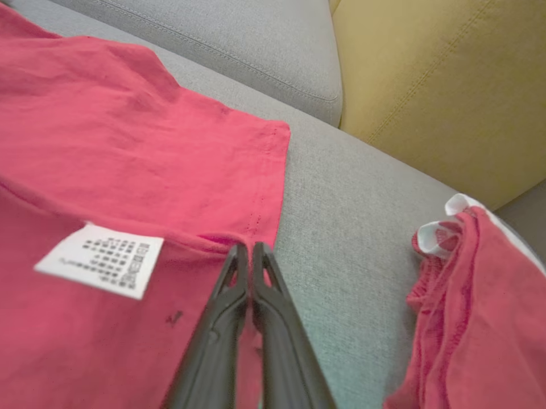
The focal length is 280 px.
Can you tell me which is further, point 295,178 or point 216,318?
point 295,178

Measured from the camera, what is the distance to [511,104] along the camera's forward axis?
0.397 meters

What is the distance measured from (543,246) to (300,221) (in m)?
0.473

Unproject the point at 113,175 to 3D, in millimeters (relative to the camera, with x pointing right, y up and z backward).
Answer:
(-84, 16, -142)

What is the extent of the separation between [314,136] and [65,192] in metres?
0.222

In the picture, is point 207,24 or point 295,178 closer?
point 295,178

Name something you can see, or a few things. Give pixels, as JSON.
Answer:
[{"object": "label", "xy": [100, 258]}]

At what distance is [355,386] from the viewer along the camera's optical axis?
0.443 feet

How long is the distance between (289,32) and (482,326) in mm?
555

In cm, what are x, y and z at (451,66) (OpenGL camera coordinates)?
(22.6, 17.5, -38.7)

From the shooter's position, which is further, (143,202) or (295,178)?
(295,178)

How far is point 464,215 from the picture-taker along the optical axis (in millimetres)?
162

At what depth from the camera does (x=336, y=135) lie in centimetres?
31.6

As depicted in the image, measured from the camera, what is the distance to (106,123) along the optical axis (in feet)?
0.526

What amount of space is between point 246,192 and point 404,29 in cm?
44.7

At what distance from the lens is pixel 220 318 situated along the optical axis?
0.068m

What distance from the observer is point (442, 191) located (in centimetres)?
34.4

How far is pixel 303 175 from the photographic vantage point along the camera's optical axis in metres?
0.227
